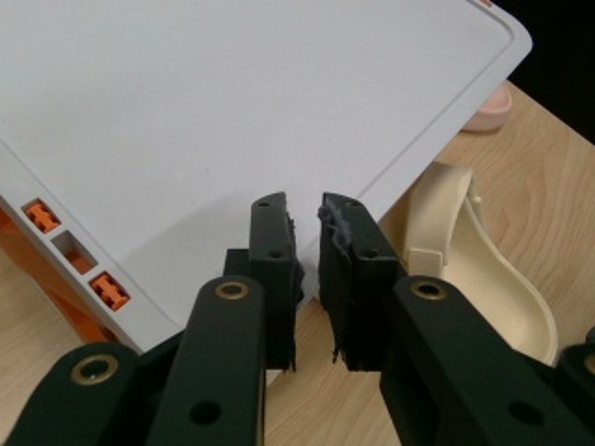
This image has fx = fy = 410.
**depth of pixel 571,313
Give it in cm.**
Approximately 36.2 cm.

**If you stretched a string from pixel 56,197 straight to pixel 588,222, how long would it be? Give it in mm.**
About 484 mm.

